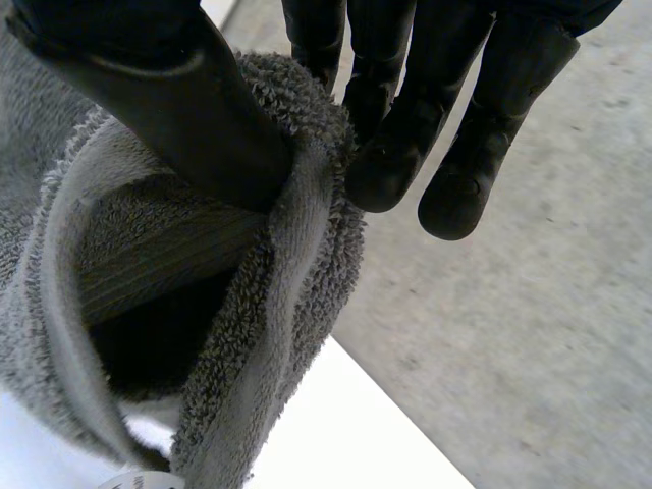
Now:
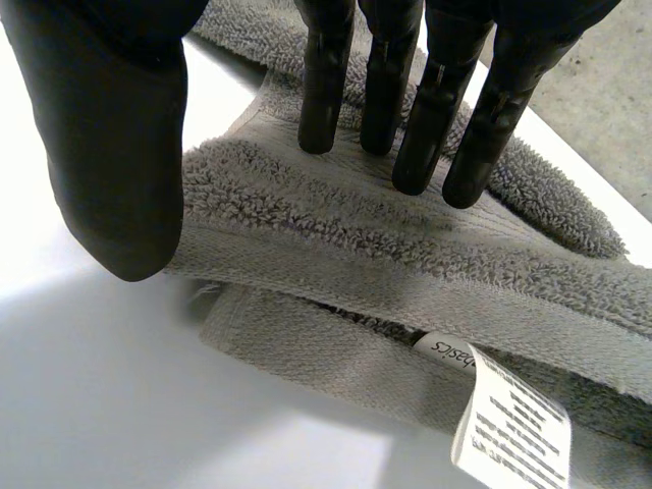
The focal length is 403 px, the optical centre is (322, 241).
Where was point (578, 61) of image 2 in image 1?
[413, 360]
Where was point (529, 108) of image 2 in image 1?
[383, 392]
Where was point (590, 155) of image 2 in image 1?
[434, 436]
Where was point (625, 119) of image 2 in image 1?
[452, 410]
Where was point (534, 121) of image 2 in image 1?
[387, 409]
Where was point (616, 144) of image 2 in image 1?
[451, 429]
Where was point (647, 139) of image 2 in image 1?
[470, 428]
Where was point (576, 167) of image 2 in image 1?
[421, 456]
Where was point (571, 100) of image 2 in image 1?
[413, 389]
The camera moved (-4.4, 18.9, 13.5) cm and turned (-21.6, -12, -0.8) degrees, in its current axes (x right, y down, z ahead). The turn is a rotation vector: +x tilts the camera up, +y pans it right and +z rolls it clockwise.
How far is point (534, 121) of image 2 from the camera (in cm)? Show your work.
In image 1: (387, 409)
Lens distortion: small
With the camera's turn undone = (387, 409) rotated by (21.6, 12, 0.8) degrees = (468, 254)
Shift in y = 254 - 121 = 133 px
Pixels from centre = 254 - 241 = 13 px
Depth = (focal length * move down - pixels from centre * move ahead) / shift = (403 * 18.9 - 13 * 13.5) / 133 = (7616.7 - 175.5) / 133 = 7441.2 / 133 = 55.9 cm
